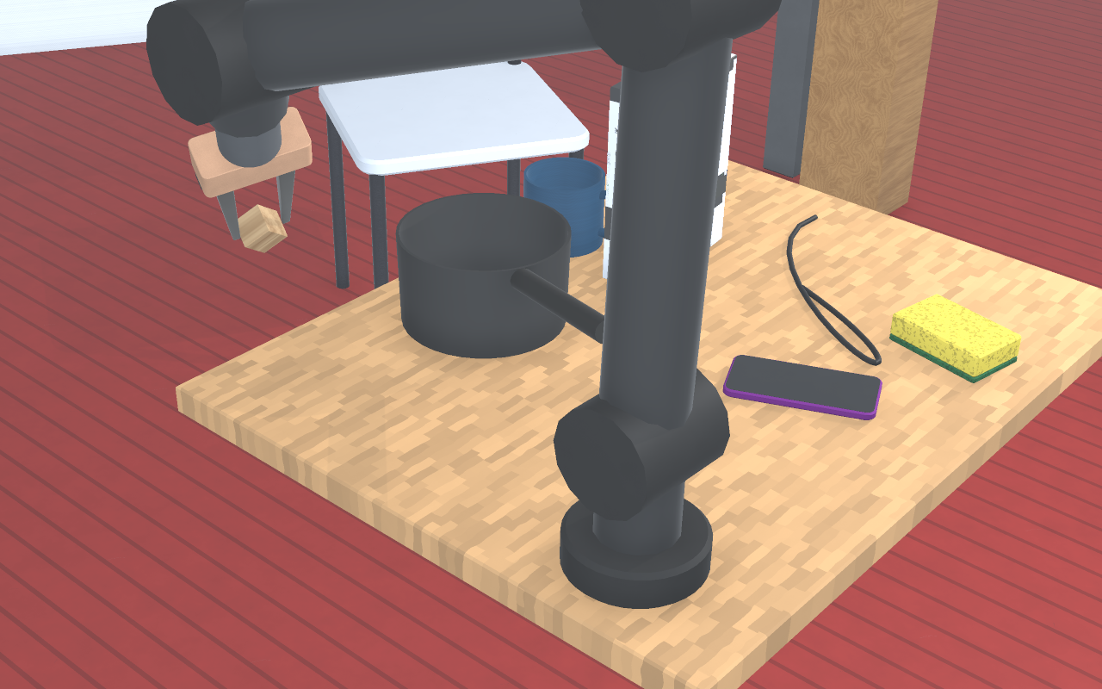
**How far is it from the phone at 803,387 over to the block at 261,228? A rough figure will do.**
0.5 m

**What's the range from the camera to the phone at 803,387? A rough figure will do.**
1.4 m

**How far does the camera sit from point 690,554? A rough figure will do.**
1.2 m

